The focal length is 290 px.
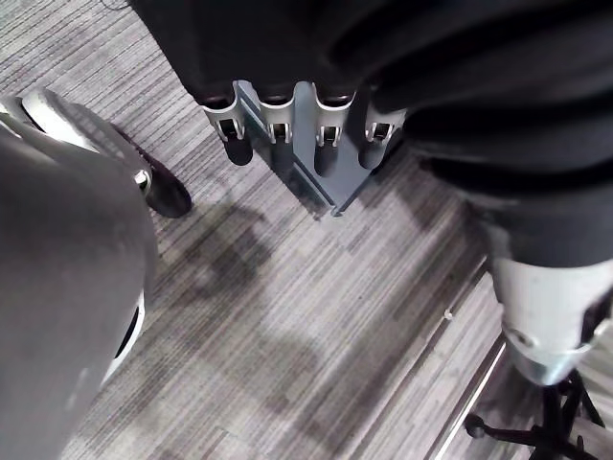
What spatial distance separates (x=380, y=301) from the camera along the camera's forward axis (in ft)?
2.314

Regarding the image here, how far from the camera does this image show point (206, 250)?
1.811 ft

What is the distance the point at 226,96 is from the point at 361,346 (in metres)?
0.670

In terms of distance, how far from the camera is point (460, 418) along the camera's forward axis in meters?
0.666

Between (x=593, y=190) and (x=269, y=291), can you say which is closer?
(x=593, y=190)

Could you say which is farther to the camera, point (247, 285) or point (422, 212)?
point (422, 212)

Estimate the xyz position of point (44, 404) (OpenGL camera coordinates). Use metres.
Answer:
(-0.111, -0.068, -0.118)

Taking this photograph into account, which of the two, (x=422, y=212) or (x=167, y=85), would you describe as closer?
(x=167, y=85)

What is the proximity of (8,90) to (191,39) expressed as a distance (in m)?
0.591

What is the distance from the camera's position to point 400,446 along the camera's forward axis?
0.755m

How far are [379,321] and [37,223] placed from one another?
682 millimetres

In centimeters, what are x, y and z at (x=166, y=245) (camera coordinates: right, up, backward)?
(-26.7, -1.3, -52.5)

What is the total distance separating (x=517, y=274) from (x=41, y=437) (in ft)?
0.642

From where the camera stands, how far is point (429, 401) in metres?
0.783

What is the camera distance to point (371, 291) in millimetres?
695

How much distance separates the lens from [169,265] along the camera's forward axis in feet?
1.737

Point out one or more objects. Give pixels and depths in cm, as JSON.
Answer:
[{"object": "grey striped floor", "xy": [288, 316], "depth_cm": 62.0}]

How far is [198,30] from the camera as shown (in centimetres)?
6.9
